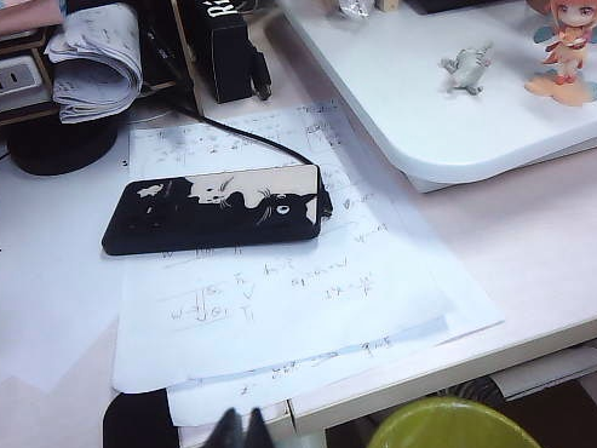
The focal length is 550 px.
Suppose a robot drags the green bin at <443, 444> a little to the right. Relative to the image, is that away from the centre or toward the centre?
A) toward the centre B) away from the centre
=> B)
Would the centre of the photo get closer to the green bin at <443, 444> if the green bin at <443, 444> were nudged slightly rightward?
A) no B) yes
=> A)
